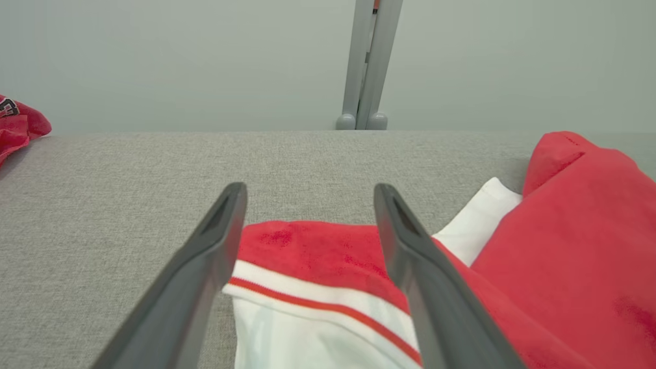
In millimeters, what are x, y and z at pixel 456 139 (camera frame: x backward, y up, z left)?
(-362, 51, -143)

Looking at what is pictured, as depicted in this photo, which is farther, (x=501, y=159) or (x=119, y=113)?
(x=119, y=113)

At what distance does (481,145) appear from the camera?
0.347 metres

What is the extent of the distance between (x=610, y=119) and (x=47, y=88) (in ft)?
3.925

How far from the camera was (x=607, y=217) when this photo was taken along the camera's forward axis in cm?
21.0

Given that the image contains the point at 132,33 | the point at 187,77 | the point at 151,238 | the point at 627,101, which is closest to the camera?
the point at 151,238

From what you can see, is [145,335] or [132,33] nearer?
[145,335]

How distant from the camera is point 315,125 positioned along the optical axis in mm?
642

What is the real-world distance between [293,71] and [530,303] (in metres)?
0.503

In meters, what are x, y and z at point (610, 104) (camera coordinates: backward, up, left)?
(-0.750, 0.184, -0.648)

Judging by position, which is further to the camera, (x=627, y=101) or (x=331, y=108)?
(x=627, y=101)

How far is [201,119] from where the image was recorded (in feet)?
1.928

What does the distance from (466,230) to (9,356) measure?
27.8cm

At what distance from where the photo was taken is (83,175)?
0.247m

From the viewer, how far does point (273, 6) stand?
1.598 ft

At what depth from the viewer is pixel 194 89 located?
547mm

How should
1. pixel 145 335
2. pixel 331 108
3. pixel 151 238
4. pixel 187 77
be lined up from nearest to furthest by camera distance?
pixel 145 335 < pixel 151 238 < pixel 187 77 < pixel 331 108

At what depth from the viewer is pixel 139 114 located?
55.8cm

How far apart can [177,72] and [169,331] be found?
56.4 cm

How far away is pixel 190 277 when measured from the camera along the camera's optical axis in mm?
68

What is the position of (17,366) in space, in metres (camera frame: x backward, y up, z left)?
(-0.137, -0.090, 0.152)

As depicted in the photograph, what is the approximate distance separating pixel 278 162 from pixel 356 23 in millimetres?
368

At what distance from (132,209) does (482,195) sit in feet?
0.886
